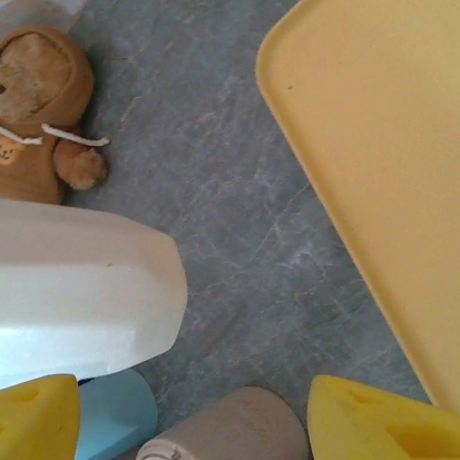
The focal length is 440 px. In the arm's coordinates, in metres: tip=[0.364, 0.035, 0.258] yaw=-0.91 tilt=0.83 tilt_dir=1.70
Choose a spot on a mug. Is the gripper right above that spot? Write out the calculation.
Mug: pixel (240, 451)
Spot straight below the gripper: (458, 269)
Error right in the picture ≈ -0.113 m
Error up in the picture ≈ -0.131 m
Picture right, in the arm's axes = (cos(yaw), sin(yaw)) = (cos(-0.91), sin(-0.91)) = (0.614, -0.790)
Picture up, in the arm's axes = (-sin(yaw), cos(yaw)) = (0.790, 0.614)
Move = error right × picture right + error up × picture up = -0.113 × (0.614, -0.790) + (-0.131) × (0.790, 0.614) = (-0.173, 0.009) m
Target = tip + move = (0.364, 0.035) + (-0.173, 0.009) = (0.191, 0.044) m
Distance to move = √((-0.173)² + 0.009²) = 0.173 m
Lined up (within 0.02 m)? 0.173 ≥ 0.02, so no
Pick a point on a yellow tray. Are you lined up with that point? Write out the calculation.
Yellow tray: pixel (403, 76)
Spot straight below the gripper: (458, 269)
Error right in the picture ≈ -0.035 m
Error up in the picture ≈ 0.122 m
Picture right, in the arm's axes = (cos(yaw), sin(yaw)) = (cos(-0.91), sin(-0.91)) = (0.614, -0.790)
Picture up, in the arm's axes = (-sin(yaw), cos(yaw)) = (0.790, 0.614)
Move = error right × picture right + error up × picture up = -0.035 × (0.614, -0.790) + 0.122 × (0.790, 0.614) = (0.075, 0.103) m
Target = tip + move = (0.364, 0.035) + (0.075, 0.103) = (0.439, 0.138) m
Distance to move = √(0.075² + 0.103²) = 0.127 m
Lined up (within 0.02 m)? 0.127 ≥ 0.02, so no
